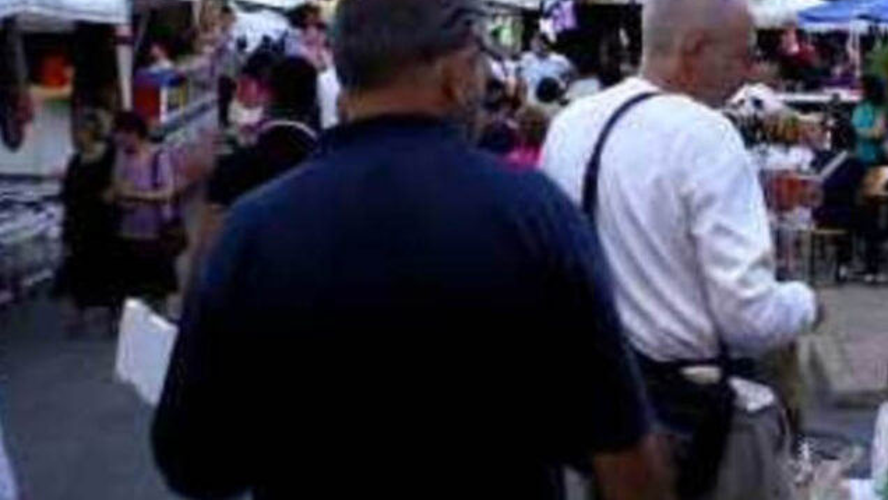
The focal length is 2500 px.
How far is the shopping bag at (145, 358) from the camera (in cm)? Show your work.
Opposite edges: (128, 298), (153, 405)
Physical size ≈ 29.3 cm
Size in pixels = √((153 - 128)² + (405 - 298)²) = 110 px
Distance = focal length × physical size / size in pixels = 2500 × 29.3 / 110 = 665.9 cm
